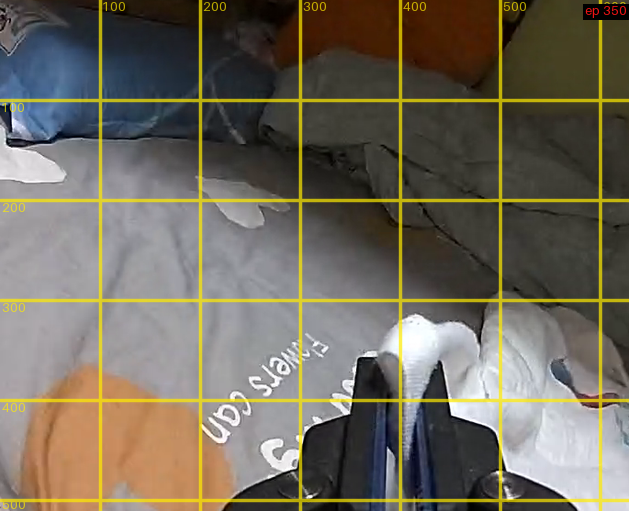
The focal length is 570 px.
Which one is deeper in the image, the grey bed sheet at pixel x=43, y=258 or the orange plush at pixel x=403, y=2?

orange plush

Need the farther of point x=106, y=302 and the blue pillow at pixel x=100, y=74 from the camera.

blue pillow at pixel x=100, y=74

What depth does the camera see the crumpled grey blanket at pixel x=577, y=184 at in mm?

843

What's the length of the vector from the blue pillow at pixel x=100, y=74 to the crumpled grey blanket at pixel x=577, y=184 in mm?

724

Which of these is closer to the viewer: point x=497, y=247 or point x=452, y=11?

point x=497, y=247

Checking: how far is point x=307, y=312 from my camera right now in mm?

472

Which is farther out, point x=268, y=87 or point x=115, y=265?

point x=268, y=87

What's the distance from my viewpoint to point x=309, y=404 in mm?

363

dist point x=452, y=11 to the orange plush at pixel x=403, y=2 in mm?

105

